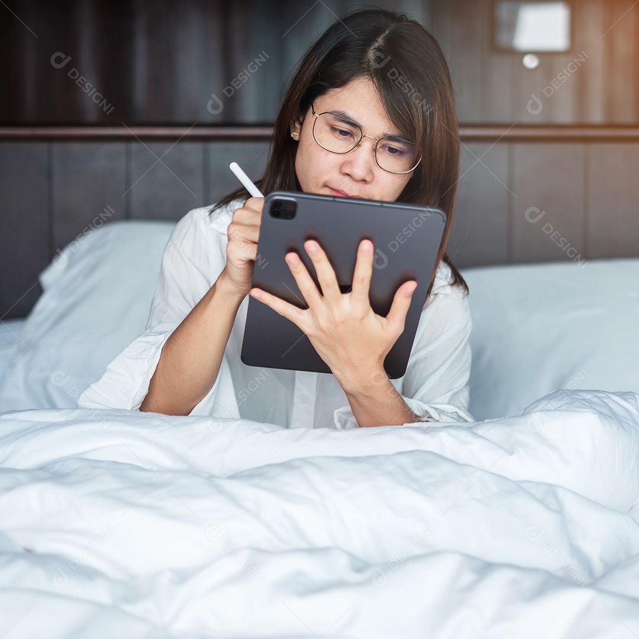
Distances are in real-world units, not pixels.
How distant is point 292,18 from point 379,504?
1278 millimetres

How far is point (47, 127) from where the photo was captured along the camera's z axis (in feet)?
4.58

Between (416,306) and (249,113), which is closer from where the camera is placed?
(416,306)

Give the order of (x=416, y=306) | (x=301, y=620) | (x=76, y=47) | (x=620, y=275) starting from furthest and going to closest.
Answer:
(x=76, y=47) > (x=620, y=275) > (x=416, y=306) > (x=301, y=620)

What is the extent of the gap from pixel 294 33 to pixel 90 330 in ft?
2.78

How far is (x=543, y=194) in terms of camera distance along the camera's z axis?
142 cm

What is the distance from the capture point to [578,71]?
1.41 m

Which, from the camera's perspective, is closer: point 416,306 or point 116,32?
point 416,306

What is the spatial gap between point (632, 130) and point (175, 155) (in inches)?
43.0

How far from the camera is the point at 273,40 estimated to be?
1.42m

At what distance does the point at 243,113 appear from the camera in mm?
1443

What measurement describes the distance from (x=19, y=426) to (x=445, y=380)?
595mm

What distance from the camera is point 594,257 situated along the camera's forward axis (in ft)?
4.68

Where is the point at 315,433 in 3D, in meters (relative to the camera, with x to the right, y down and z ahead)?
(0.00, 0.12, 0.61)

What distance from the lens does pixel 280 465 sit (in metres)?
0.52

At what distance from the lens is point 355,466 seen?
1.69 ft

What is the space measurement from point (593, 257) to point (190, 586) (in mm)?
1312

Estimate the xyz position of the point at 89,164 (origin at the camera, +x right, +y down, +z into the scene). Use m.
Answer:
(-0.55, -0.37, 1.42)

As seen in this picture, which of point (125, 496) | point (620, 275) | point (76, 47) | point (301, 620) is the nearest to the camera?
point (301, 620)

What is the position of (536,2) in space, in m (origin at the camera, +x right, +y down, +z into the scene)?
(0.51, -0.75, 1.39)

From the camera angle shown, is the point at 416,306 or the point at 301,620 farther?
the point at 416,306

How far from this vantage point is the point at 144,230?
1.28 m

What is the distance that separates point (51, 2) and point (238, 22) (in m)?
0.44
